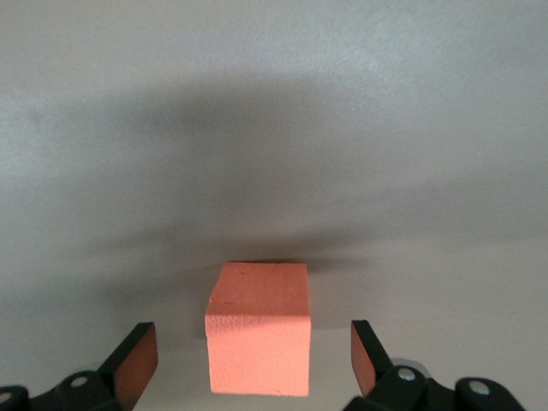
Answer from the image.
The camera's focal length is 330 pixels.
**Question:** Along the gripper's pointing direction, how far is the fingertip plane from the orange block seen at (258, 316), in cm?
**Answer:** 1.5 cm

